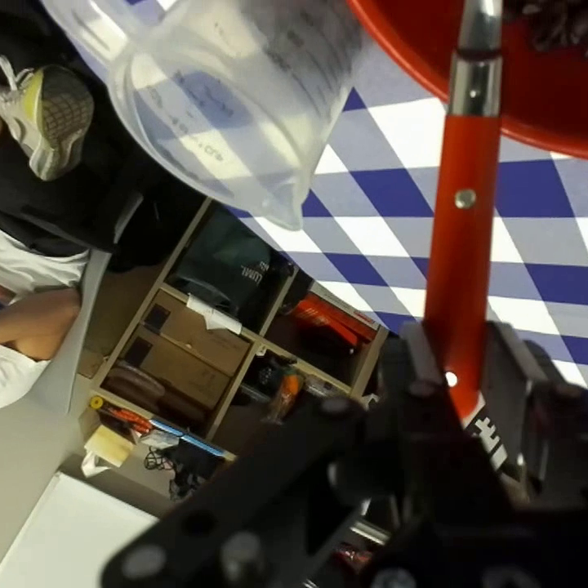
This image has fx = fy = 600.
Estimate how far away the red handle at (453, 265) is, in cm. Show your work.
Actual size ≈ 1.5 cm
Edge pixels: (429, 264), (489, 268)
Size in pixels = √((489 − 429)² + (268 − 264)²) = 60 px
Distance = focal length × actual size / size in pixels = 600 × 1.5 / 60 = 15.0 cm
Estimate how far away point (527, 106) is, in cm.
21.0
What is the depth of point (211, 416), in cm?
194.9
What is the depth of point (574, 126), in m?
0.20
